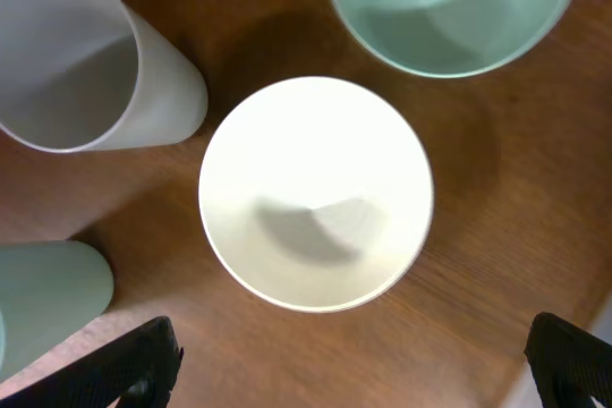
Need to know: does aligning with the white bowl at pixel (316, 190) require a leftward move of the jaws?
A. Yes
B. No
A.

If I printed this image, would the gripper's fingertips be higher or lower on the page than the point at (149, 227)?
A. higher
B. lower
B.

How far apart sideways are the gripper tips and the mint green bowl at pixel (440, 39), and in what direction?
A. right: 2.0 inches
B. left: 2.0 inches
A.

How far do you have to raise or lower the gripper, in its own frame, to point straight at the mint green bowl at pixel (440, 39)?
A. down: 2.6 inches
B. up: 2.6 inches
B.

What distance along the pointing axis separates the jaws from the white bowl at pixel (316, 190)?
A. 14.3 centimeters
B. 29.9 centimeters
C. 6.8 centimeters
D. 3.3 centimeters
A.

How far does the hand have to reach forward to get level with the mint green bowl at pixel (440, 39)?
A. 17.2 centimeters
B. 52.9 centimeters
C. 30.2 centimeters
A.

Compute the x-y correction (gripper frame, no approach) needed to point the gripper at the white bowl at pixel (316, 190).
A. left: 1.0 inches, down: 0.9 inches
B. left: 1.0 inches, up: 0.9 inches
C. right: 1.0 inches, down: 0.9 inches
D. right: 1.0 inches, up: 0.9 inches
A.

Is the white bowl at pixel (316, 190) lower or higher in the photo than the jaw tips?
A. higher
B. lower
A.

